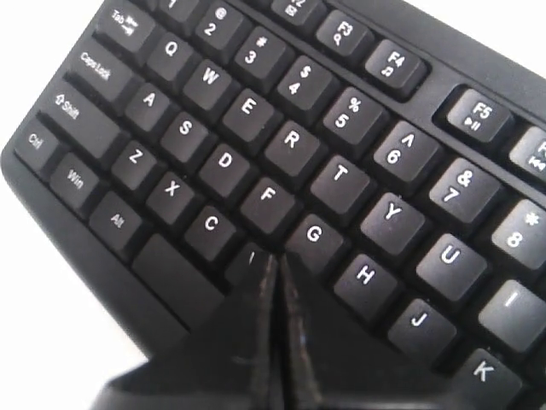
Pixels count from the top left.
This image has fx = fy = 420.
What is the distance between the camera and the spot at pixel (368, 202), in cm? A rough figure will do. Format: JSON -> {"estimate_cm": 13}
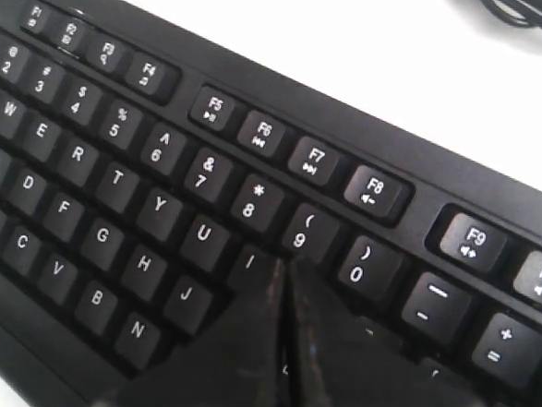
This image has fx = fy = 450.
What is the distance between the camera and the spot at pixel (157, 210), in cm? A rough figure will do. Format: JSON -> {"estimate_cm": 15}
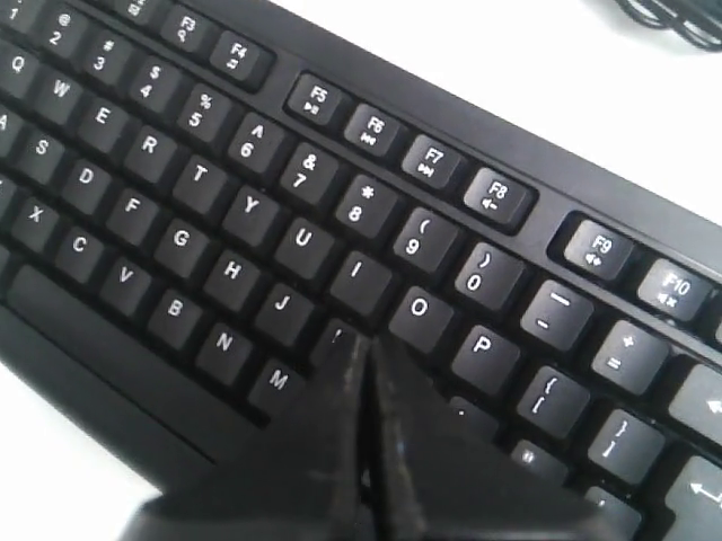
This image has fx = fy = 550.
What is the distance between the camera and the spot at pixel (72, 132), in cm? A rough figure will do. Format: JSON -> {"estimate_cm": 18}
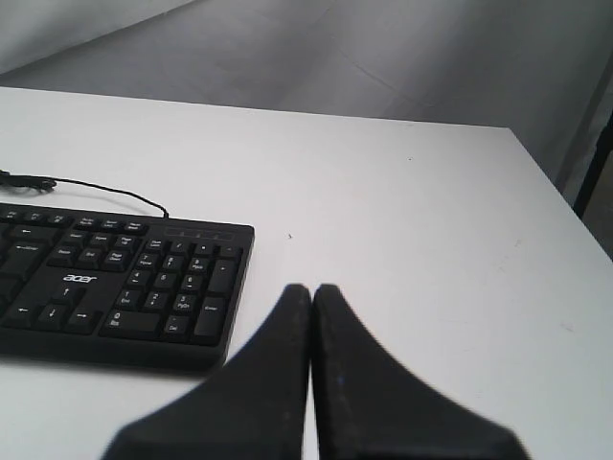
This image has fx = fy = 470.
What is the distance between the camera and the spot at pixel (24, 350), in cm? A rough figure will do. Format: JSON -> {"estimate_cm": 30}
